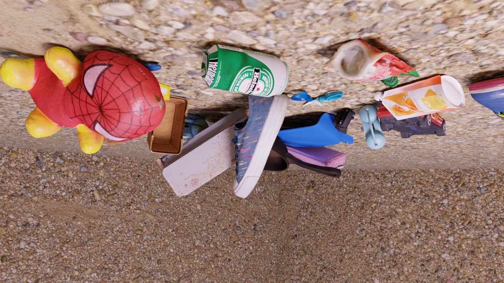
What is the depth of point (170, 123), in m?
0.689
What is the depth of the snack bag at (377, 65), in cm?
45.8
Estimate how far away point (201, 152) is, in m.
0.728
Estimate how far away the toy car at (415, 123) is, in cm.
68.8
